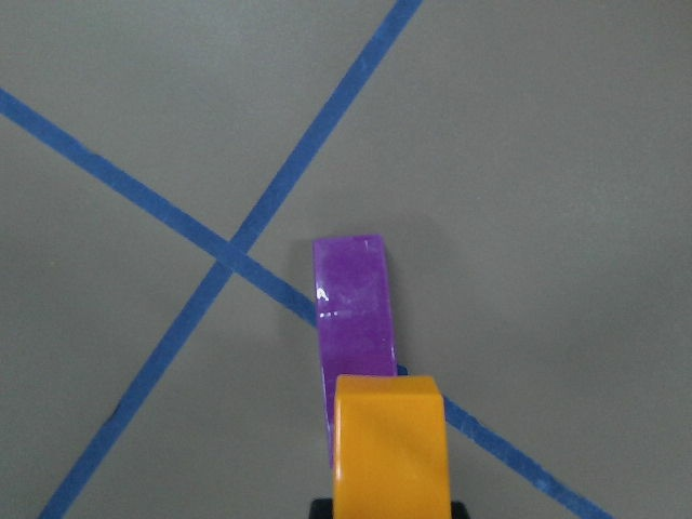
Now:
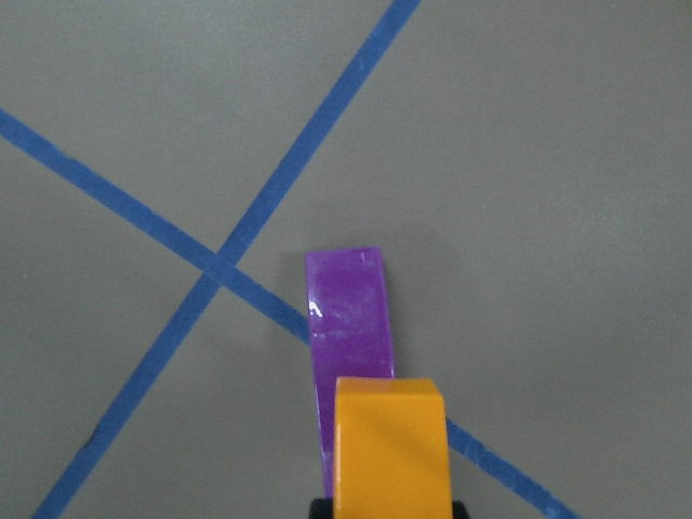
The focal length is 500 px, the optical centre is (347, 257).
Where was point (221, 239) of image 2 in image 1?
[233, 228]
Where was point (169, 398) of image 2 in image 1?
[185, 376]
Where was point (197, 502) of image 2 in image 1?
[212, 473]
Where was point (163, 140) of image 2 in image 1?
[180, 136]
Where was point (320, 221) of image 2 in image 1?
[326, 211]
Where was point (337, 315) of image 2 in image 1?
[343, 299]
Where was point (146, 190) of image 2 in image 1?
[164, 183]
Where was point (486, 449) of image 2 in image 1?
[481, 425]
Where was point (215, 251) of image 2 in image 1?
[228, 240]
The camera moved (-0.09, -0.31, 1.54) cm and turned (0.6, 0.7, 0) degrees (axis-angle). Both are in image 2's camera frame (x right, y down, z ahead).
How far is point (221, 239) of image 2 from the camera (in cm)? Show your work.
Match in image 1: (233, 228)
Lens distortion: small
With the camera's turn undone = (233, 228) rotated by (-0.6, -0.7, 0) degrees = (227, 233)
Disparity in x = 227 - 221 = 6 px, too small to triangulate
Depth ≈ 21.9 cm
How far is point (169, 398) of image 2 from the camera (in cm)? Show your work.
Match in image 1: (185, 376)
Lens distortion: small
With the camera's turn undone = (185, 376) rotated by (-0.6, -0.7, 0) degrees = (178, 382)
Disparity in y = 382 - 398 = -16 px
Pixels from centre = 382 - 257 = 125 px
Depth = (focal length × move down - pixels from centre × move ahead) / disparity = (500 × (-0.31) - 125 × 1.54) / (-16) = (-155 - 192.5) / (-16) = -347.5 / (-16) = 21.7 cm
